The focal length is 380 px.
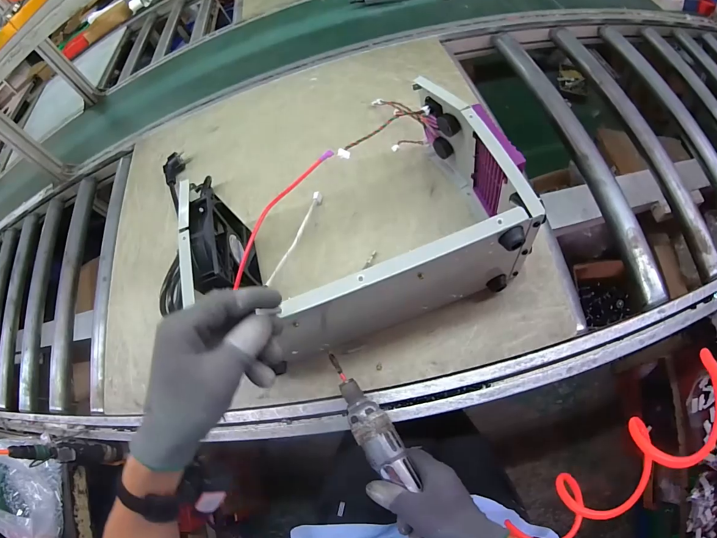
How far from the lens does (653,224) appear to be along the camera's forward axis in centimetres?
87.9

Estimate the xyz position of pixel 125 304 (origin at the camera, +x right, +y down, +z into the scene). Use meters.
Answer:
(-0.393, 0.063, 0.547)

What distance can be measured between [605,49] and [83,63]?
8.224ft

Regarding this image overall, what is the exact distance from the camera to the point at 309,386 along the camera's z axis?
0.440 meters

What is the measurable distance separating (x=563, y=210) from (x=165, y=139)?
848mm

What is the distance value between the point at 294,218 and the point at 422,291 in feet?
0.750

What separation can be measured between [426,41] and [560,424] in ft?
3.757

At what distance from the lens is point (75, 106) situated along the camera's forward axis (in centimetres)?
94.7

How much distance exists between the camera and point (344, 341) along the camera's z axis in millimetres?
442

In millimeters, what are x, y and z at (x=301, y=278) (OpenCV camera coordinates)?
(-75, 13, 487)

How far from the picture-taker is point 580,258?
3.040 ft

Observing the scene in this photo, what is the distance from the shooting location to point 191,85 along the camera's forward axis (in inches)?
32.48

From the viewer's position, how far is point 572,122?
52.2 centimetres

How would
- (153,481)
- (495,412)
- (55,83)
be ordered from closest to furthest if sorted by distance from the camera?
(153,481) → (495,412) → (55,83)

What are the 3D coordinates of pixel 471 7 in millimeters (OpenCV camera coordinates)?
(276, -587, 674)

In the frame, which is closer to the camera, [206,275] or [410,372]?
[206,275]

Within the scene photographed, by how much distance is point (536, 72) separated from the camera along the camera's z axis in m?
0.578

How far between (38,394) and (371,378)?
0.767 meters

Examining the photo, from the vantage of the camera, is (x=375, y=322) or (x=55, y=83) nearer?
(x=375, y=322)

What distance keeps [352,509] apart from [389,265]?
1.205ft

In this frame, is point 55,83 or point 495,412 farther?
point 55,83

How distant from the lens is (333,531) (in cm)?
42.6

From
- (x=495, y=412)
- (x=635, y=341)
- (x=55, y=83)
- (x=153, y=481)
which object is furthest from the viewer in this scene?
(x=55, y=83)
